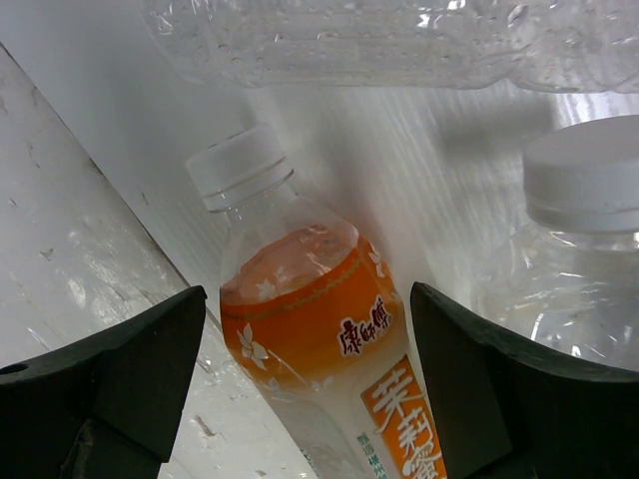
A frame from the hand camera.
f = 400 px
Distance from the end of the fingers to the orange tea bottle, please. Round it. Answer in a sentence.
The fingertips are 0.03 m from the orange tea bottle.

